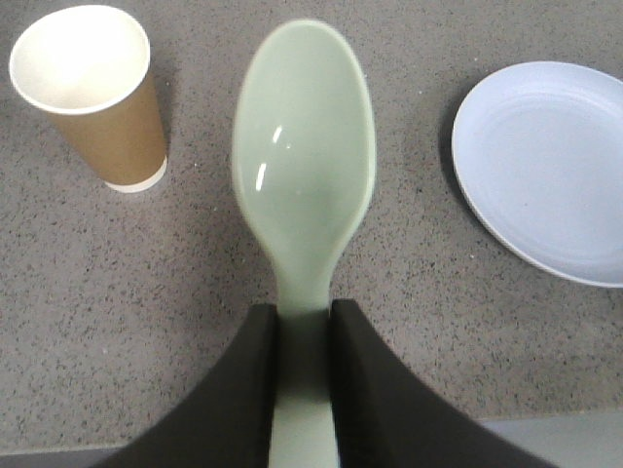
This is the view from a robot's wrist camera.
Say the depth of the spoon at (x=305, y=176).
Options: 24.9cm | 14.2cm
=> 14.2cm
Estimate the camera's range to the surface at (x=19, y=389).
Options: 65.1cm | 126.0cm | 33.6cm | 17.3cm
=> 33.6cm
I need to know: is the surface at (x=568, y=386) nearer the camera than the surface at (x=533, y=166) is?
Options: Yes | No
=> Yes
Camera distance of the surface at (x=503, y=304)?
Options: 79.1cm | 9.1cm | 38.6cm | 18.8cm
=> 38.6cm
